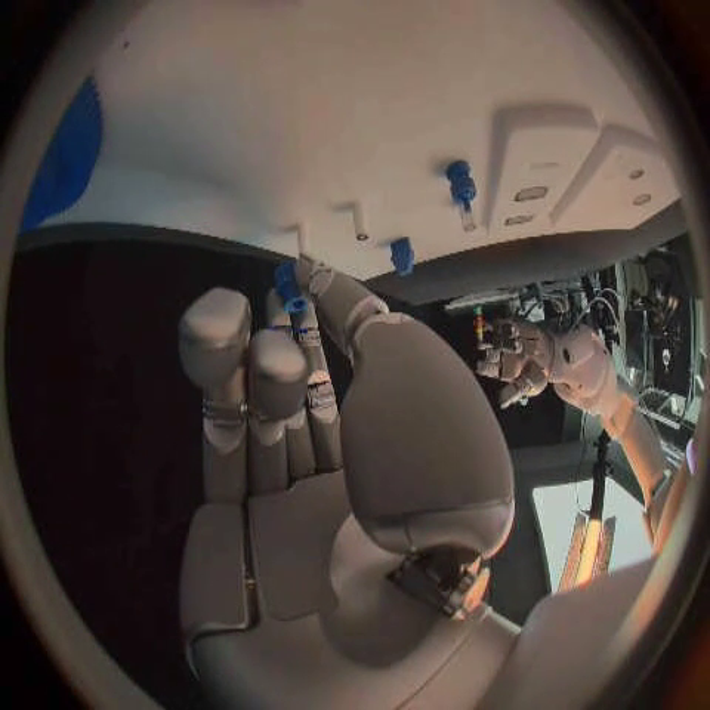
the spot at pixel (429, 259) depth: 23 cm.
lens-to-spot at pixel (490, 253) distance: 21 cm.
the spot at pixel (305, 169) depth from viewpoint: 8 cm.
the spot at pixel (284, 176) z distance from camera: 8 cm.
the spot at pixel (272, 147) camera depth: 6 cm.
camera-to-spot at pixel (445, 163) distance: 8 cm.
the spot at pixel (462, 190) distance from lens: 8 cm.
line length the spot at pixel (462, 190) to the spot at pixel (429, 259): 16 cm.
